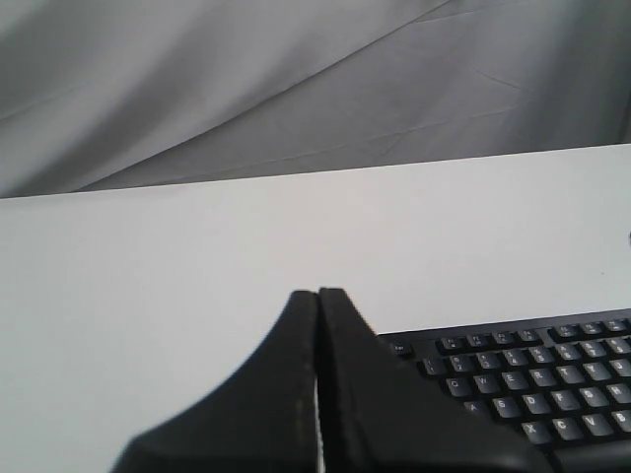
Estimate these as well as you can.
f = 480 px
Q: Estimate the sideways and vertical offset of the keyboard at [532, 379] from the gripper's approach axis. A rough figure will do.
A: 0.14 m right, then 0.14 m down
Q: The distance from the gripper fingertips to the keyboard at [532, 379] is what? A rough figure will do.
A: about 0.26 m
